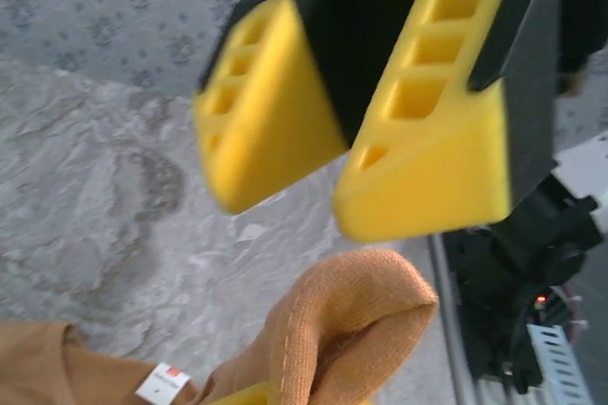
How wide must the gripper open to fit around the small white tag at pixel (165, 381), in centimeters? Answer in a sentence. The width across the small white tag at pixel (165, 381) works out to 2.5 cm.
I want to know how far the small white tag at pixel (165, 381) is from the camera. Report lengths in centimeters. Answer in a sentence. From the viewpoint of this photo, the small white tag at pixel (165, 381) is 32.3 cm away.
